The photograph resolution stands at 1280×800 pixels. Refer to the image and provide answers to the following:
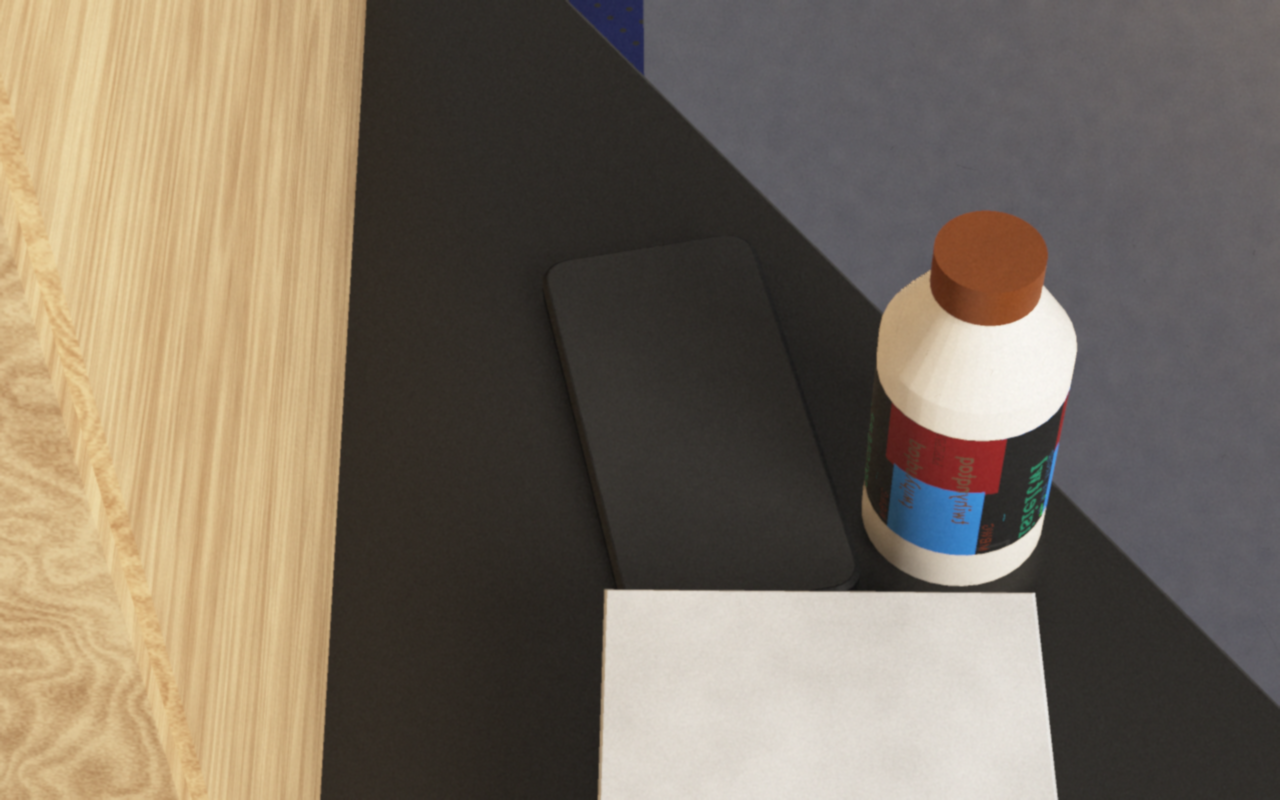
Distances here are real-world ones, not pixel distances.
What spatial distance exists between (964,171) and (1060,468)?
174 millimetres

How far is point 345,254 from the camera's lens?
0.769 meters

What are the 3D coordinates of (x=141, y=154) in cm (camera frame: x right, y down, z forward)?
(-8.9, -4.4, 42.9)

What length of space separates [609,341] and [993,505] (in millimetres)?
143

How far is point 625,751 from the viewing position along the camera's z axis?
24.18 inches

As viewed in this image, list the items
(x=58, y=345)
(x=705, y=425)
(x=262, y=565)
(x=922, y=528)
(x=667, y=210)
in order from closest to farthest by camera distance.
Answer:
(x=58, y=345) < (x=262, y=565) < (x=922, y=528) < (x=705, y=425) < (x=667, y=210)

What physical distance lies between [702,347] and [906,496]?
101mm

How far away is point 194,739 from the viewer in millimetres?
463

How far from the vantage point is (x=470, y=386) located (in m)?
0.751

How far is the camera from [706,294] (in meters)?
0.764

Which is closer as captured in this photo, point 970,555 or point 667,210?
point 970,555

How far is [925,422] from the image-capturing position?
0.650 m

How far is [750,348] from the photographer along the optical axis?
749 mm

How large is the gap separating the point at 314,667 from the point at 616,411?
134mm

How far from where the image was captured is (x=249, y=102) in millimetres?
566

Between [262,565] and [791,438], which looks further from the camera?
[791,438]

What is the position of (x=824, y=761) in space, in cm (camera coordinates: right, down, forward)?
(4.7, 9.3, 61.2)

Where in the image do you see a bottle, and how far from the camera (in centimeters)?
(968, 405), 63.9 centimeters
